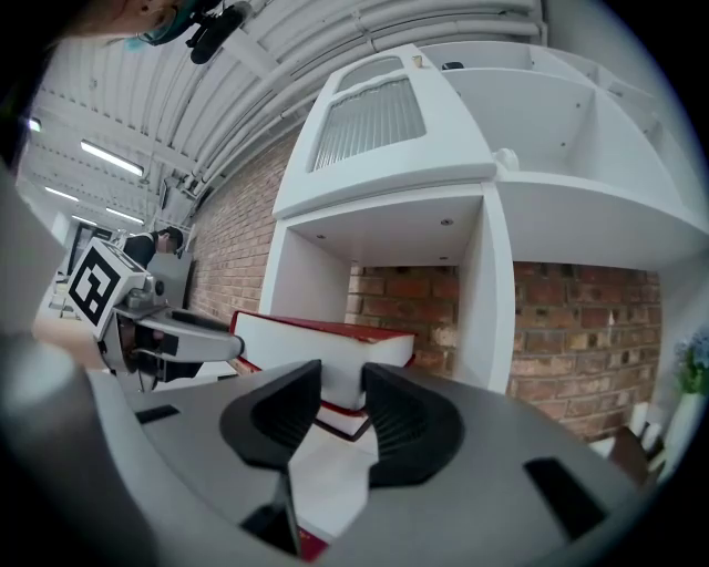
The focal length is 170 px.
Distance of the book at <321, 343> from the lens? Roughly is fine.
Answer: 10 centimetres.
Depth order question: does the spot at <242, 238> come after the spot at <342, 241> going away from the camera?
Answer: Yes.
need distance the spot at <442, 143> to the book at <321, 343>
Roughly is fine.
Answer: 21 centimetres.
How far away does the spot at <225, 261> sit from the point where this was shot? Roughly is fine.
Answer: 102 centimetres.
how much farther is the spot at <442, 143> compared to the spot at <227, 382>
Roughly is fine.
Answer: 7 centimetres.
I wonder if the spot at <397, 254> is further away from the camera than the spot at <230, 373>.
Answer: No.
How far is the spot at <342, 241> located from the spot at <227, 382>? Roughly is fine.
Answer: 25 centimetres.
